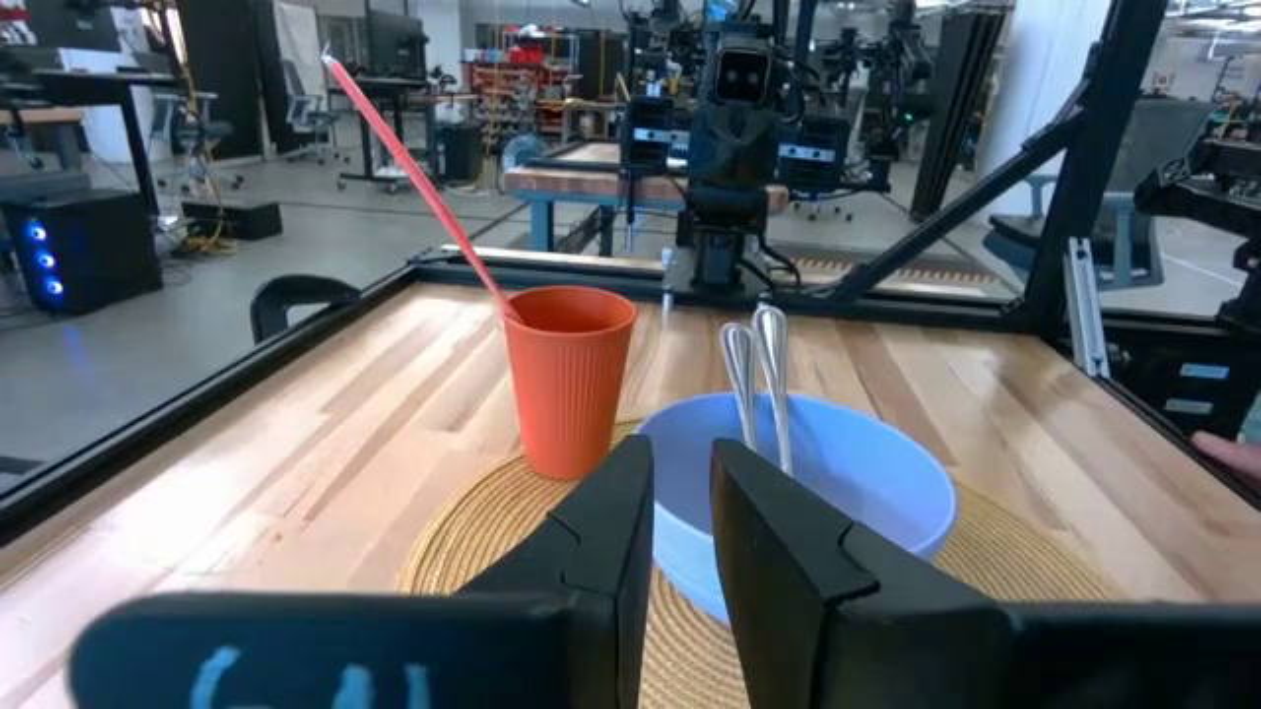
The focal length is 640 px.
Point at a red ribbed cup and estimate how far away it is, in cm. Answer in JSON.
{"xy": [576, 351], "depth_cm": 37.1}
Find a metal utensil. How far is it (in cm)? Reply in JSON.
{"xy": [741, 385], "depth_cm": 38.0}
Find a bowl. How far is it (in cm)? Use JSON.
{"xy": [860, 463], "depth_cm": 35.6}
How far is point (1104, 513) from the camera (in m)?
0.417
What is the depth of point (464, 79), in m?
5.103
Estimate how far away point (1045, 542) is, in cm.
38.4
